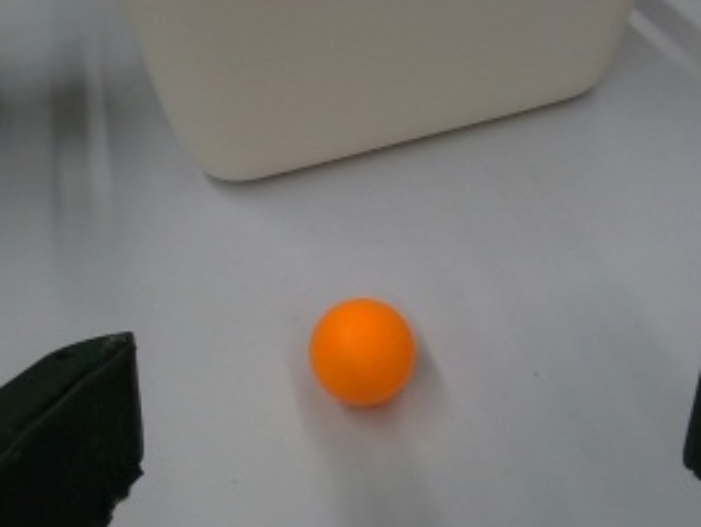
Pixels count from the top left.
I'd like to know the width of the ball.
A: 0.084 metres B: 0.394 metres C: 0.182 metres D: 0.039 metres
D
What's the distance to the ball from the camera position?
A: 0.109 metres B: 0.196 metres
B
